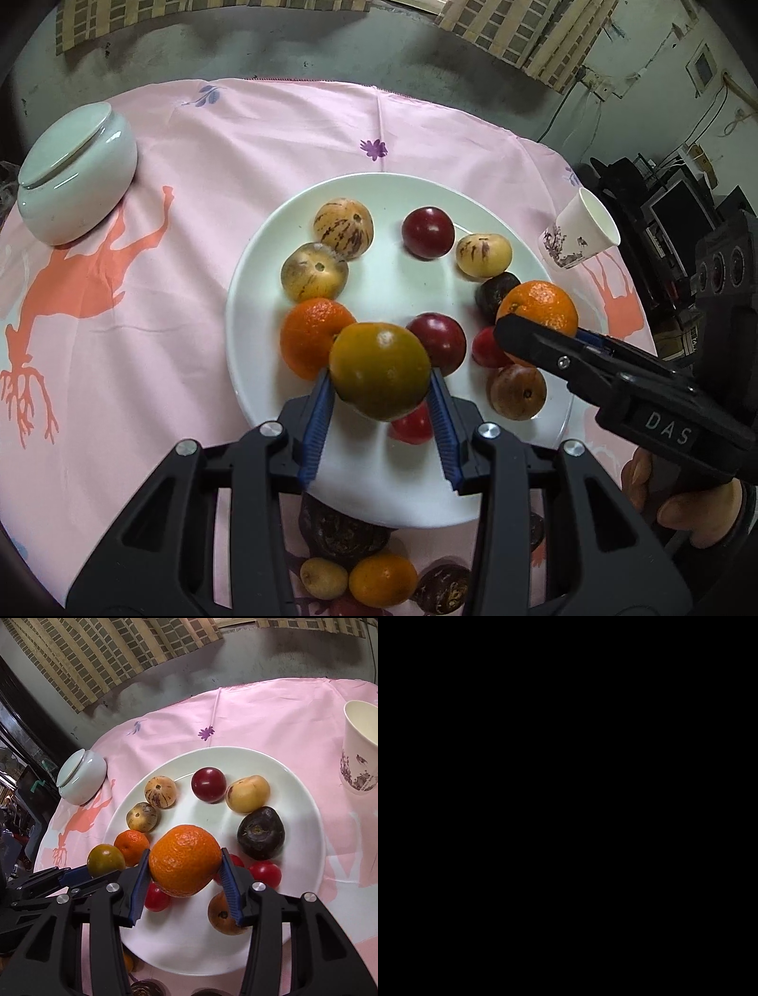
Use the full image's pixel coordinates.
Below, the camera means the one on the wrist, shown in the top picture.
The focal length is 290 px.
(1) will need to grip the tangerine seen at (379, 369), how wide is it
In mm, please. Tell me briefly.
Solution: The true width of the tangerine seen at (379, 369) is 39 mm.
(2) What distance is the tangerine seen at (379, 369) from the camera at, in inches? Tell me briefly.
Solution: From the viewpoint of this photo, the tangerine seen at (379, 369) is 4.0 in away.
